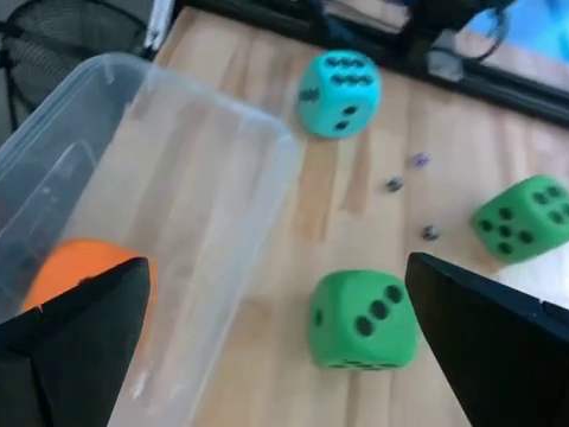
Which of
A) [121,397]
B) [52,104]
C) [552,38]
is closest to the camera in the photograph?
[52,104]

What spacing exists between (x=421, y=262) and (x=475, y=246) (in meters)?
0.450

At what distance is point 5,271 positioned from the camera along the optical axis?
0.929 ft

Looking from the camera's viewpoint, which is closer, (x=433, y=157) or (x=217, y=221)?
(x=217, y=221)

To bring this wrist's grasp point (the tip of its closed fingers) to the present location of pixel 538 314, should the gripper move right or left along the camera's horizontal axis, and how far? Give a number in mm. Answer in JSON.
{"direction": "right", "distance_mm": 45}

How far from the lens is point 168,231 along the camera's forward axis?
40.5 centimetres

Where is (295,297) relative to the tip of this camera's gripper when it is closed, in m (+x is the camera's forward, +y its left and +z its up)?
(0.300, -0.010, -0.070)

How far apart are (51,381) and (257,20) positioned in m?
0.623

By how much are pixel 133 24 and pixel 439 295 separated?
107.9 cm

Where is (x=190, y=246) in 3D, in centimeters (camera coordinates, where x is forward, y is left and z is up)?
(40.4, 10.1, -3.4)

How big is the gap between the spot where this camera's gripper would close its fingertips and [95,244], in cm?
24.1

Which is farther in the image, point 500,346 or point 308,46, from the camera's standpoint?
point 308,46

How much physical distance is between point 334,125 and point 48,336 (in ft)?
1.551

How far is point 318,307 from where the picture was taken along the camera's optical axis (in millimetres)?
368

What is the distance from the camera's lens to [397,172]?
1.741 ft

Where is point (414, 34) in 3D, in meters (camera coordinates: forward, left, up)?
(0.584, -0.190, 0.263)

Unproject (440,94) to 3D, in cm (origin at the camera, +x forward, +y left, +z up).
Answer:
(63.3, -24.5, 18.9)

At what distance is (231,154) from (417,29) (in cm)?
33.9

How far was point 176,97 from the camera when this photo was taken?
31.8 cm

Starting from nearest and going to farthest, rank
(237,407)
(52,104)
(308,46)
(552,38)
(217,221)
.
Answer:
(52,104) → (237,407) → (217,221) → (308,46) → (552,38)

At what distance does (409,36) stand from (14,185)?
0.560m

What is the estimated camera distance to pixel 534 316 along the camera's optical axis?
0.240 feet

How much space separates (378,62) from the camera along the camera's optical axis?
61.9 centimetres

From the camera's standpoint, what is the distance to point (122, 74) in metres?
0.310

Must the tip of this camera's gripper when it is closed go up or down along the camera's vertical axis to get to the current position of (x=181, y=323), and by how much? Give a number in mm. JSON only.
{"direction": "down", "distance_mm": 88}

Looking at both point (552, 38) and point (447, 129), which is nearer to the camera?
point (447, 129)

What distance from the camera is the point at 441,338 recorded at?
0.313 feet
